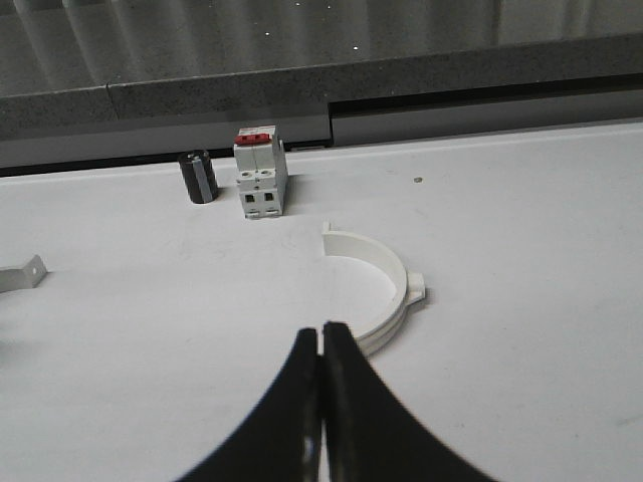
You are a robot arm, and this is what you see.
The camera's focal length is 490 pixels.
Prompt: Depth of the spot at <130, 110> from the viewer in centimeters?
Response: 53.8

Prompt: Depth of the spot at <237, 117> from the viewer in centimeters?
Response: 55.6

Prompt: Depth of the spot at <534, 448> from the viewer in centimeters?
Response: 24.9

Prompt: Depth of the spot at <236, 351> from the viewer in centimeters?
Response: 32.6

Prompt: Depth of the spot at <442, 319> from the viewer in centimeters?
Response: 32.8

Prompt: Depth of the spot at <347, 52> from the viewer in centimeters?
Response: 52.2

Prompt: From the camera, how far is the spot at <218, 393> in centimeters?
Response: 29.9

